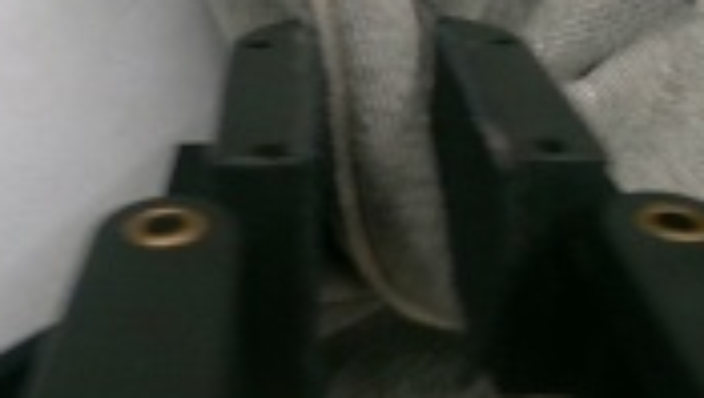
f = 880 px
The spot at 106,271 from the spot at 38,231, distance in centimeters? Number only.

5.5

How far is the spot at 18,190 from the spot at 287,239 in centimeters? Number only.

5.7

What's the camera's distance to the spot at 106,271 in centimeters? Number only.

7.1

What's the camera's distance to the spot at 388,387 in centimeters? Number only.

10.8

